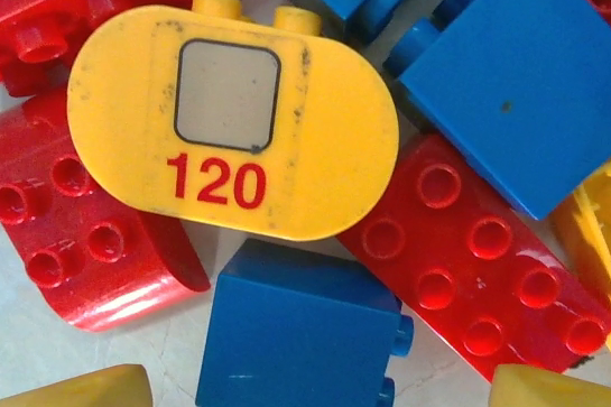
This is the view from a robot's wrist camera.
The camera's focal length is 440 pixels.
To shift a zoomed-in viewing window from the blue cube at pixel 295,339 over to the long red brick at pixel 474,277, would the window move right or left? Right
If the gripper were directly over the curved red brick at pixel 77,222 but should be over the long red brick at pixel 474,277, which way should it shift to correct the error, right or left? Right
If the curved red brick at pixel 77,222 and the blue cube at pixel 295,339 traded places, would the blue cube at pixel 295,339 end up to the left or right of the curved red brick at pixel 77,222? Left
